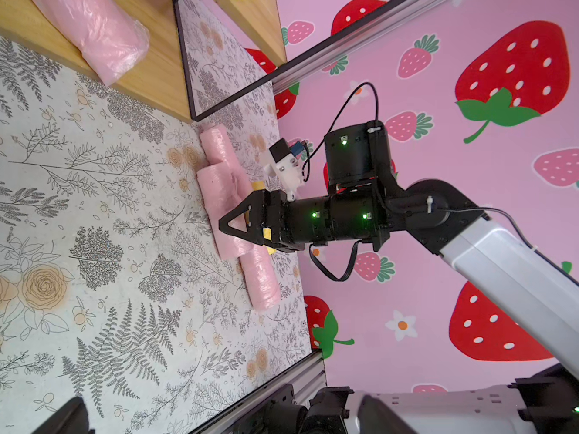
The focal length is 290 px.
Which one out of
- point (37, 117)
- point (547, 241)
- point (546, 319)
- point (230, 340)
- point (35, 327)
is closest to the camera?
point (35, 327)

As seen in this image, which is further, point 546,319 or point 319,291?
point 319,291

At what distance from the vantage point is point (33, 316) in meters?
0.205

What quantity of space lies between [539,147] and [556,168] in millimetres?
46

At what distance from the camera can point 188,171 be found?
436 millimetres

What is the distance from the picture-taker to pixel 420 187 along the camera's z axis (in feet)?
1.169

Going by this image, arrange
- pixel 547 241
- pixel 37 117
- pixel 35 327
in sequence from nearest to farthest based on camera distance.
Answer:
1. pixel 35 327
2. pixel 37 117
3. pixel 547 241

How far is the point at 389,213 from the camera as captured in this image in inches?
14.01

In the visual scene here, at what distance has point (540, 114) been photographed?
672 millimetres

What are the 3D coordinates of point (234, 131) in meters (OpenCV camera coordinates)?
(-0.117, -0.159, 0.590)

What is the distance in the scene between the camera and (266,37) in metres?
0.347

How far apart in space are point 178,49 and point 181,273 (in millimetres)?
338

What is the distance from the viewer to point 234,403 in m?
0.420

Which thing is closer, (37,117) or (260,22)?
(37,117)

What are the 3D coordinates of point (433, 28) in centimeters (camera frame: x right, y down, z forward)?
(30.4, -38.7, 76.7)

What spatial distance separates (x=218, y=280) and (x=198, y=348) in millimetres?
102

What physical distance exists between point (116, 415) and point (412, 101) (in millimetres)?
802

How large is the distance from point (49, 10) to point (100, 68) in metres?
0.060

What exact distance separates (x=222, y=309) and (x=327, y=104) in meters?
0.614

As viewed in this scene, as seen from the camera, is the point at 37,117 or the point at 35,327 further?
the point at 37,117

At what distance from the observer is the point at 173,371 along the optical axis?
1.072 feet

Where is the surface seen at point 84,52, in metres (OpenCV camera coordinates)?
(-0.214, -0.162, 0.281)

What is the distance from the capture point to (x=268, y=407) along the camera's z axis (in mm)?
461
